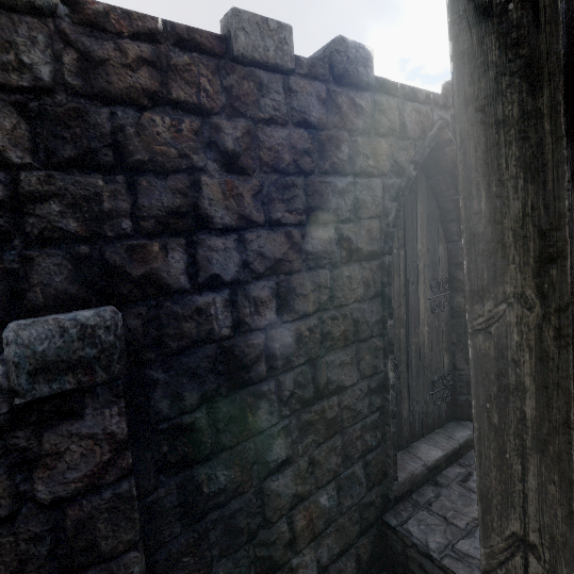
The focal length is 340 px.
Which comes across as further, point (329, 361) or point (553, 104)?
point (329, 361)

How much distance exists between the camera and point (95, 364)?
1866mm

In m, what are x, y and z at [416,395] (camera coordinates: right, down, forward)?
(1.77, 1.46, 4.60)

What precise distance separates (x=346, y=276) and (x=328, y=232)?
1.57ft

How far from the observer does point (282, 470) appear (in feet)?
9.88

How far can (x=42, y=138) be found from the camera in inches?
75.4

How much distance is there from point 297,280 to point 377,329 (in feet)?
3.90

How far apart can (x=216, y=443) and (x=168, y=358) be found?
778mm

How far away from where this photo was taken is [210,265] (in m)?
2.52

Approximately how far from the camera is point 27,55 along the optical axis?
1857 millimetres

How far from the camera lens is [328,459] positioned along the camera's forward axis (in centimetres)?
335

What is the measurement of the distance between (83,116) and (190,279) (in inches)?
45.4

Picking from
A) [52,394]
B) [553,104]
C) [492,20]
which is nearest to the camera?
[553,104]

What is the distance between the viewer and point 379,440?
12.4 ft

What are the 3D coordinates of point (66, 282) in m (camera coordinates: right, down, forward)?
(-1.26, -0.03, 2.02)

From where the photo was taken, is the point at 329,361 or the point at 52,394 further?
the point at 329,361

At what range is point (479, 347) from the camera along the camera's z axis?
1078 mm

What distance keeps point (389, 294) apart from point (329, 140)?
1.74m

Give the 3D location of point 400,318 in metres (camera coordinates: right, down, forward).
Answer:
(1.47, 0.40, 4.31)

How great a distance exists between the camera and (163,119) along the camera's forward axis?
226 centimetres

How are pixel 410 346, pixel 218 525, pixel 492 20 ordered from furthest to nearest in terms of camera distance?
pixel 410 346 → pixel 218 525 → pixel 492 20

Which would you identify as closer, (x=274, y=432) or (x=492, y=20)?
(x=492, y=20)

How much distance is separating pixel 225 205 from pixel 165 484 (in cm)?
198
